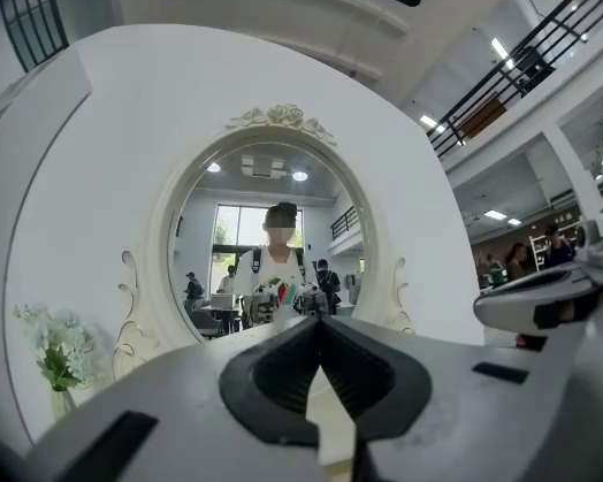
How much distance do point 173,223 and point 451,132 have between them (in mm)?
3789

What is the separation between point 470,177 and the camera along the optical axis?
168.8 cm

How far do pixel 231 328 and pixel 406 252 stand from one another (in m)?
0.456

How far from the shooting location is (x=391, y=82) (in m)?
2.735

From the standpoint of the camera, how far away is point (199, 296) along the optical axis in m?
0.300

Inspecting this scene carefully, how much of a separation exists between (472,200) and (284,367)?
389.2 centimetres

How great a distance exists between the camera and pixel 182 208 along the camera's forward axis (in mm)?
332

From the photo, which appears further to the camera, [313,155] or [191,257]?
[313,155]

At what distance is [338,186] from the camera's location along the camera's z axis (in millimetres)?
467

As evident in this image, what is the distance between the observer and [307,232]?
0.406 metres

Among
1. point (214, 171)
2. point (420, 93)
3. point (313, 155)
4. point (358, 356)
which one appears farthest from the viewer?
point (420, 93)

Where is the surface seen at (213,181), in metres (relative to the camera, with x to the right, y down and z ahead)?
(-0.210, -0.138, 0.376)

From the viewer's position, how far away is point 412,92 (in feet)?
8.063

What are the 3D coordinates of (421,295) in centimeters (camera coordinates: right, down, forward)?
(32.3, 15.4, 40.0)

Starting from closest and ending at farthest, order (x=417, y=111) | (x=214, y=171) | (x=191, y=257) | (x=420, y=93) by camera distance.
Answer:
(x=191, y=257)
(x=214, y=171)
(x=420, y=93)
(x=417, y=111)

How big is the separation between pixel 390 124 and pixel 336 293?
83.6 centimetres

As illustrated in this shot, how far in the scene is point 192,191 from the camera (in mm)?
351

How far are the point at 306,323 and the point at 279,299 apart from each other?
0.262 m

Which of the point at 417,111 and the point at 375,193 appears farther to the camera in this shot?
the point at 417,111

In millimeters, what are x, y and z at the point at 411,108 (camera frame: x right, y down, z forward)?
(2594, -3169, 2980)

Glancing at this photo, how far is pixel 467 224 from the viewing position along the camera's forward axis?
331.2 cm

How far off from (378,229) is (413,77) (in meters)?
4.313

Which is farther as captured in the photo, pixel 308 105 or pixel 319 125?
pixel 308 105
